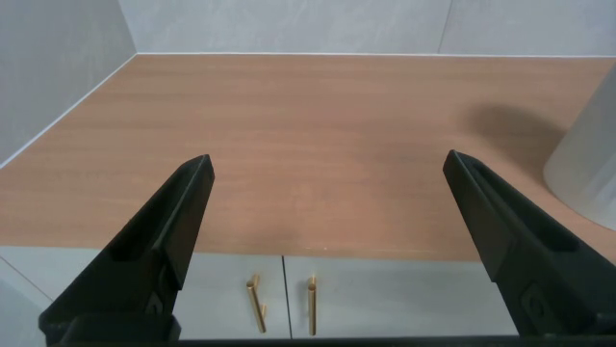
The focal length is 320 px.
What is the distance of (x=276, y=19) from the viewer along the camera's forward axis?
76.2 cm

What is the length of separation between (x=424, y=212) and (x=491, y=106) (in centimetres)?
36.4

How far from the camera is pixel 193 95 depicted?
634 millimetres

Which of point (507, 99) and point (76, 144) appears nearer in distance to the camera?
point (76, 144)

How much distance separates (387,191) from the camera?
422 millimetres

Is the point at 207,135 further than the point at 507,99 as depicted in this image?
No

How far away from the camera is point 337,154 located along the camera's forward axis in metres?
0.484

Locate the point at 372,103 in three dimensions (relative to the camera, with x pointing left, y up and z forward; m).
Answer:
(-0.130, 0.143, 0.619)

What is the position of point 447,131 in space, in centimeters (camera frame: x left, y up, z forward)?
(-24.3, 7.7, 54.3)

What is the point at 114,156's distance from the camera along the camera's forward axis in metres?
0.474

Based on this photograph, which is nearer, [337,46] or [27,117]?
[27,117]

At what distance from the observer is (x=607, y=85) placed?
13.86 inches

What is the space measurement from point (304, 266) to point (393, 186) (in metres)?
0.160

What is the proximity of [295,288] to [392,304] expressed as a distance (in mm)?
148

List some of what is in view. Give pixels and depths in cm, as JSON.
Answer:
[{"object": "cabinet doors", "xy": [284, 299], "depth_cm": 45.7}]

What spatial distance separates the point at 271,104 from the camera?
60.9 centimetres

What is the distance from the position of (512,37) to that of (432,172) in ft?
1.905

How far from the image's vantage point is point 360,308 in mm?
474
